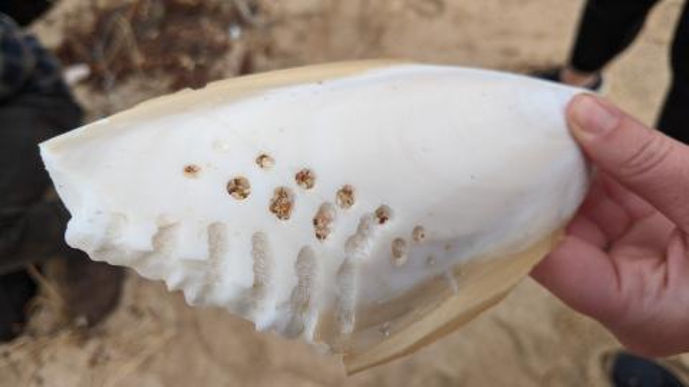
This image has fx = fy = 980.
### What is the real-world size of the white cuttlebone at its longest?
0.165 metres

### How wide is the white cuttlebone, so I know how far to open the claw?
0.091 metres

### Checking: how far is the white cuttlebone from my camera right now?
0.315 metres

